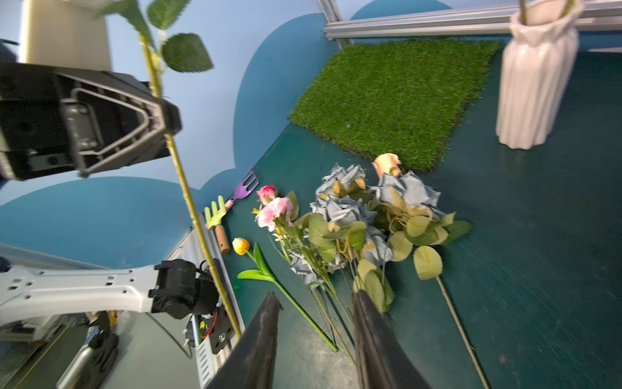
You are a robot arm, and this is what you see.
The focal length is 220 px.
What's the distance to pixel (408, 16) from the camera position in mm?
518
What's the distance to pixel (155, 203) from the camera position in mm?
651
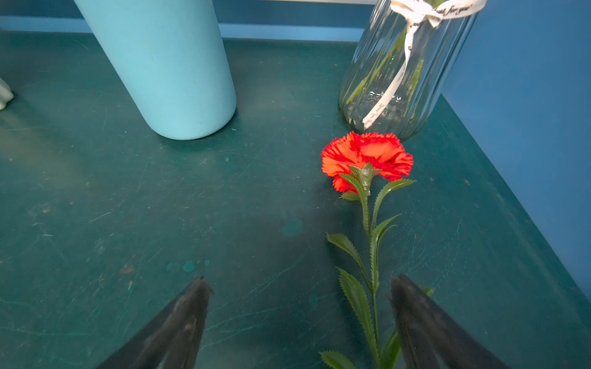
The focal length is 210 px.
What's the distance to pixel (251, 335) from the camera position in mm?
141
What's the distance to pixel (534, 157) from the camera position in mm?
226
